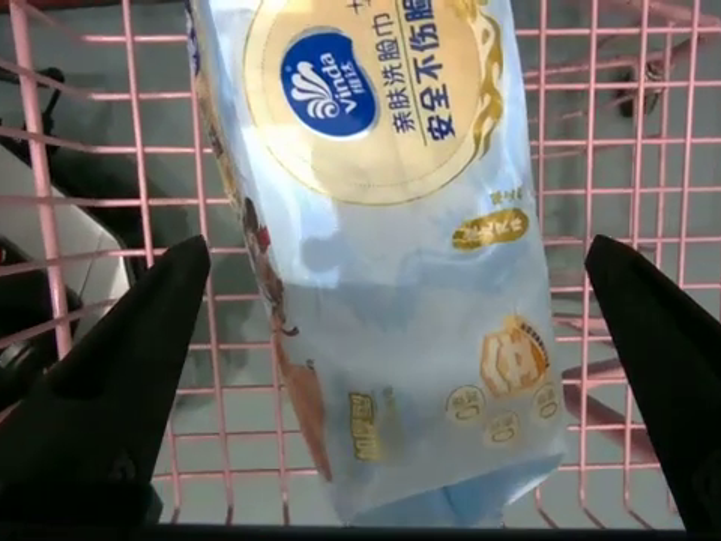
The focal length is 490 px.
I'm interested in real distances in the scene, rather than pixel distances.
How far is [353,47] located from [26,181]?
0.635m

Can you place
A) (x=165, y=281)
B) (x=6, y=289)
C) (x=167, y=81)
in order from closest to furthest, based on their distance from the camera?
(x=165, y=281) → (x=6, y=289) → (x=167, y=81)

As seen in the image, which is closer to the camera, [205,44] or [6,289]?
[205,44]

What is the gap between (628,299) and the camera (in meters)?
0.117

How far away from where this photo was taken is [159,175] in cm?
84.1

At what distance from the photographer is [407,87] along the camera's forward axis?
125mm

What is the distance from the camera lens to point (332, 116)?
0.420 feet

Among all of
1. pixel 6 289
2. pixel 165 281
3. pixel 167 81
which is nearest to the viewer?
pixel 165 281

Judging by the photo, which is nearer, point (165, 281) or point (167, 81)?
point (165, 281)

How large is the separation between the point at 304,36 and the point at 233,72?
0.020 metres

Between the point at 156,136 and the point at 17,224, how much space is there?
0.942 ft

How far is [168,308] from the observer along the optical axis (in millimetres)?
109

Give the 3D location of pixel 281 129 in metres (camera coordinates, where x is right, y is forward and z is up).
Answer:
(-0.021, 0.128, 0.036)

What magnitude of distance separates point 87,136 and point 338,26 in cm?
85.7

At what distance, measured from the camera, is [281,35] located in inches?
4.97

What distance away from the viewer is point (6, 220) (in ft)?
2.026

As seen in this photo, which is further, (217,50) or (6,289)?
(6,289)

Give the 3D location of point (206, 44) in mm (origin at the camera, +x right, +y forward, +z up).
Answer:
(-41, 132, 60)

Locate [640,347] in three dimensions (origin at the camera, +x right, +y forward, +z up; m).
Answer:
(0.063, 0.111, -0.017)

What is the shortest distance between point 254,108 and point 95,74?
2.774 feet

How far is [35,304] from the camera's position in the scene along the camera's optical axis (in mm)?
676

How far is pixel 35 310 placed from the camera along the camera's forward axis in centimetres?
67.8
